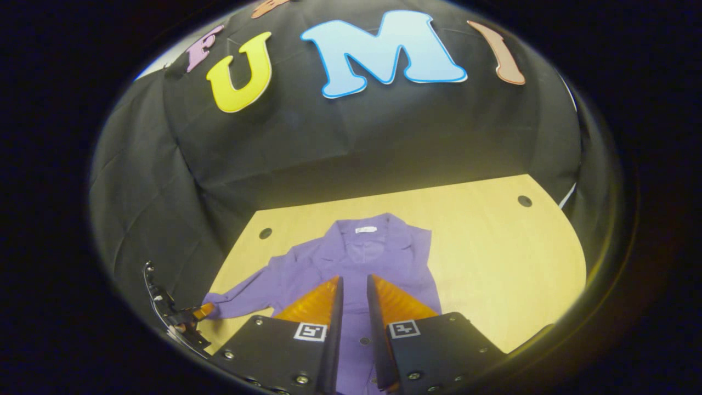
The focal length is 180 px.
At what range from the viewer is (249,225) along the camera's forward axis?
0.667 meters

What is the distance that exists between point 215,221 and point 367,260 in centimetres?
105.2

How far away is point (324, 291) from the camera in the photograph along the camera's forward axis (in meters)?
0.125

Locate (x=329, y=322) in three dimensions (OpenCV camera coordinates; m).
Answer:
(-0.013, 0.081, 0.080)

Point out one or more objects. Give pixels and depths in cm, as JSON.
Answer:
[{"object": "wooden table", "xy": [493, 246], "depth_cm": 29.5}, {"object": "purple garment", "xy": [351, 257], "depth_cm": 39.8}]

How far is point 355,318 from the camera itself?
0.261 metres

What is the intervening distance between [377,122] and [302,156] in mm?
261

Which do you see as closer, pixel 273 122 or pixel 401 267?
pixel 401 267

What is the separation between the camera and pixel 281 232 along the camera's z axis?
567 mm

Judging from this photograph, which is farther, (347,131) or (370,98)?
(347,131)

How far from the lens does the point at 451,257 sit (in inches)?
12.61

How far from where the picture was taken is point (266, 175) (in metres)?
0.600

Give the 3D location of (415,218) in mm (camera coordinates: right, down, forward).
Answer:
(176, 52, 461)

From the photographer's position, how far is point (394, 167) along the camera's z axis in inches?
20.35

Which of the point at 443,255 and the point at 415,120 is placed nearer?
the point at 443,255

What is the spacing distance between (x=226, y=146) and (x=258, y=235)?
41.2cm

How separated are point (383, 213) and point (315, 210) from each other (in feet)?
0.853

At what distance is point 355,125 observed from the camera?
0.433m
